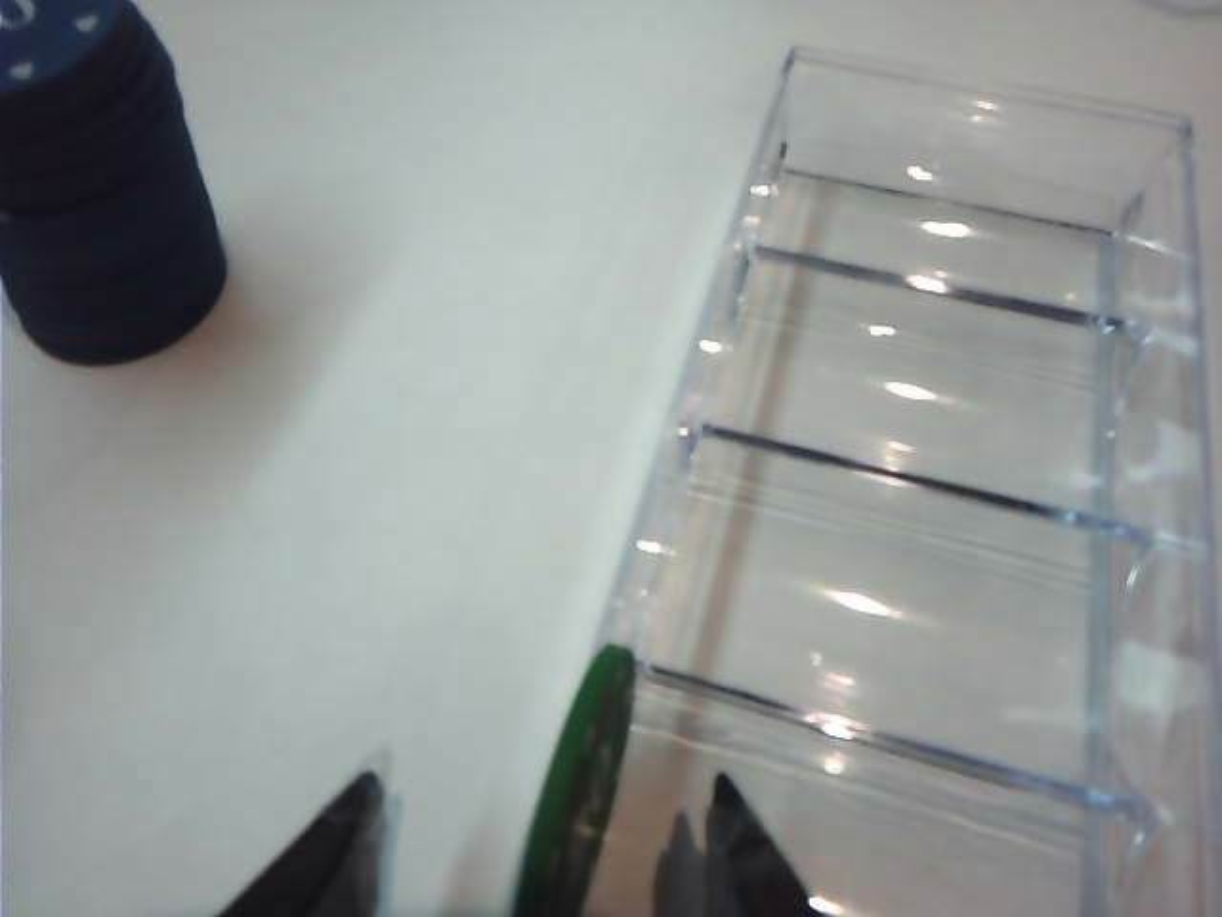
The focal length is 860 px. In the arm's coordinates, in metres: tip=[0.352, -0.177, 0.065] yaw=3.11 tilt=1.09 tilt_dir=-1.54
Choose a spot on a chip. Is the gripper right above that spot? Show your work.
Chip: pixel (579, 772)
Spot straight below the gripper: (542, 808)
Error right in the image ≈ 0.005 m
Error up in the image ≈ 0.002 m
Image right, in the arm's axes = (cos(yaw), sin(yaw)) = (cos(3.11), sin(3.11)) = (-1.000, 0.032)
Image up, in the arm's axes = (-sin(yaw), cos(yaw)) = (-0.032, -1.000)
Move = error right · image right + error up · image up = 0.005 · (-1.000, 0.032) + 0.002 · (-0.032, -1.000) = (-0.005, -0.002) m
Goal = tip + move = (0.352, -0.177) + (-0.005, -0.002) = (0.347, -0.179) m
Length of the move = √((-0.005)² + (-0.002)²) = 0.005 m
Lined up (within 0.02 m)? 0.005 < 0.02, so yes
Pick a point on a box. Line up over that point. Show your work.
Box: pixel (917, 535)
Spot straight below the gripper: (542, 808)
Error right in the image ≈ 0.053 m
Error up in the image ≈ 0.050 m
Image right, in the arm's axes = (cos(yaw), sin(yaw)) = (cos(3.11), sin(3.11)) = (-1.000, 0.032)
Image up, in the arm's axes = (-sin(yaw), cos(yaw)) = (-0.032, -1.000)
Move = error right · image right + error up · image up = 0.053 · (-1.000, 0.032) + 0.050 · (-0.032, -1.000) = (-0.055, -0.048) m
Goal = tip + move = (0.352, -0.177) + (-0.055, -0.048) = (0.297, -0.225) m
Length of the move = √((-0.055)² + (-0.048)²) = 0.073 m
Lined up before moving (within 0.02 m)? 0.073 ≥ 0.02, so no
